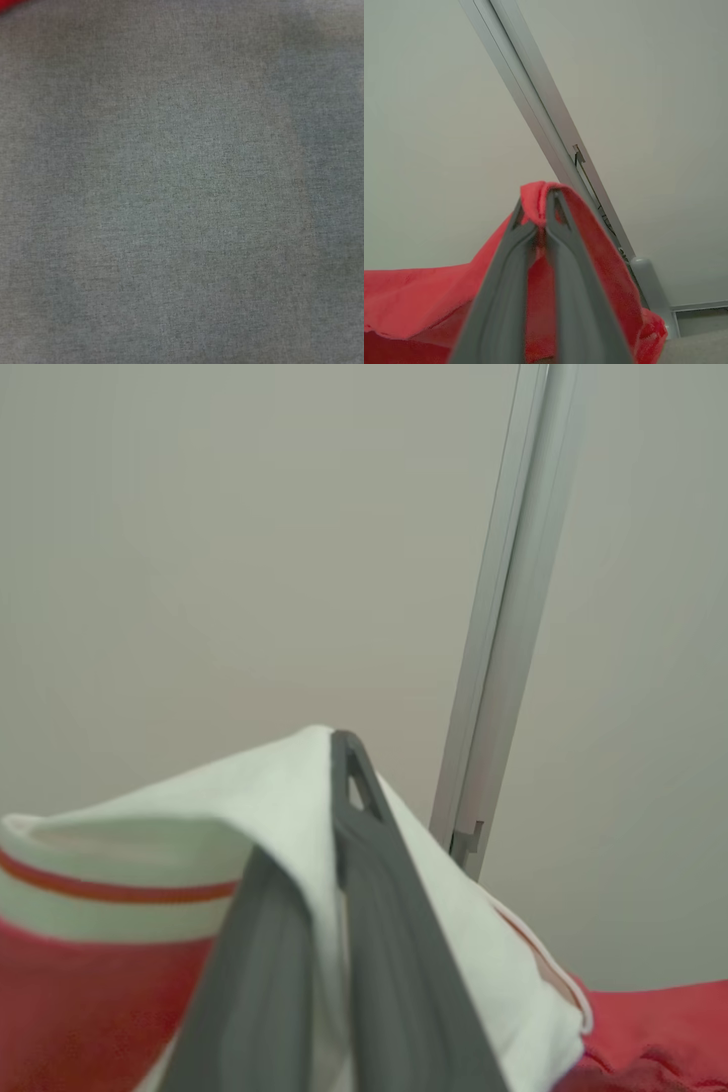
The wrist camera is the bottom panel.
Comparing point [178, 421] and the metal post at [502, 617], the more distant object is the metal post at [502, 617].
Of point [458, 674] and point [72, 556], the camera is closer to point [72, 556].
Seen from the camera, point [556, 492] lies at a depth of 424 millimetres.
